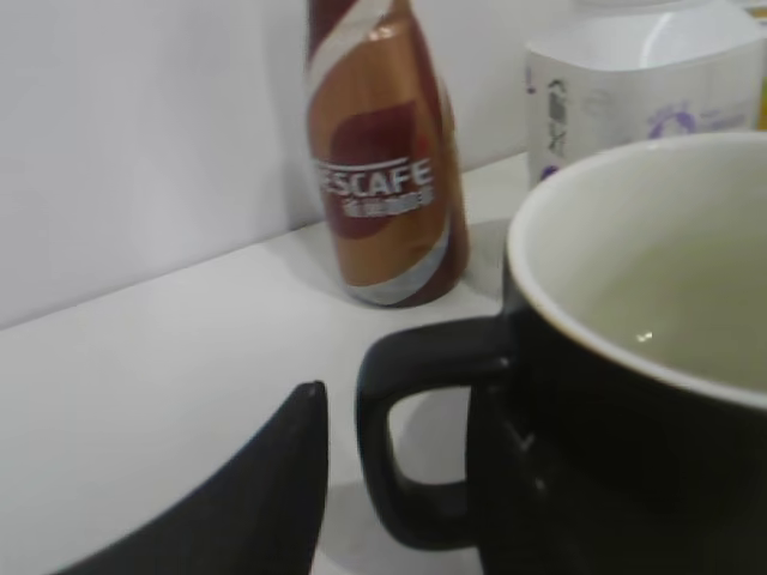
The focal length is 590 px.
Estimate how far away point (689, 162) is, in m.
0.12
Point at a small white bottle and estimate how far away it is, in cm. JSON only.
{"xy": [632, 71], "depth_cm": 15.9}
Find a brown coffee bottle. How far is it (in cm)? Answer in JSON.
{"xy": [381, 126], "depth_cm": 20.1}
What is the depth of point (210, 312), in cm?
26.0
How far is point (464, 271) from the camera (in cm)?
24.9
